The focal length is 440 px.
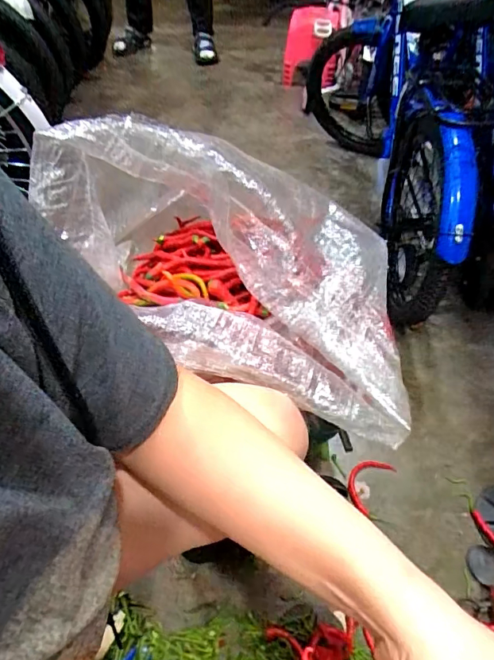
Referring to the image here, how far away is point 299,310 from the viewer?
517mm

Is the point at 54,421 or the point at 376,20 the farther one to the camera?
the point at 376,20

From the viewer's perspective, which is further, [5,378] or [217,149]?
[217,149]

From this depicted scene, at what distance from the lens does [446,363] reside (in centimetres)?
103.1

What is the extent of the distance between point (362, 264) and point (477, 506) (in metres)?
0.523

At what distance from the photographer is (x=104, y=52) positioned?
2.030 m

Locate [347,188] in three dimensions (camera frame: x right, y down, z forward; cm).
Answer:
(36.1, -50.6, 158.6)

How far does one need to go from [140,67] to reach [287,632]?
2236 mm

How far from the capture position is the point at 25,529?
17.5cm

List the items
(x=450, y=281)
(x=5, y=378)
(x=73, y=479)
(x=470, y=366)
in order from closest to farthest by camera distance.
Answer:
(x=5, y=378)
(x=73, y=479)
(x=470, y=366)
(x=450, y=281)

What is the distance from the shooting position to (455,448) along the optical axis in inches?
34.22

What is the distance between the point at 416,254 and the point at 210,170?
744mm

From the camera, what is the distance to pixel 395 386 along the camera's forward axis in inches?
19.70

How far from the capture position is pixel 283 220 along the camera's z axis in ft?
1.769

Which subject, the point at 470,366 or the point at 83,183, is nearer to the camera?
the point at 83,183

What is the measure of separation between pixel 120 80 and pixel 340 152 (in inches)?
47.72

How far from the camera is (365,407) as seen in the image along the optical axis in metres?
0.465

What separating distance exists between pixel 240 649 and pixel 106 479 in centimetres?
55.1

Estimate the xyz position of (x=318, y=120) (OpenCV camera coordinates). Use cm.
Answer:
(27.4, -79.7, 168.3)

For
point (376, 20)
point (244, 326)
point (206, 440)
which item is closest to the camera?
point (206, 440)

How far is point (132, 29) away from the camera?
6.306 feet

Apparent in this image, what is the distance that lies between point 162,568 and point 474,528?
1.750 ft

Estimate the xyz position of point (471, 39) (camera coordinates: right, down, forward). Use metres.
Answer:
(0.574, -0.743, 1.131)
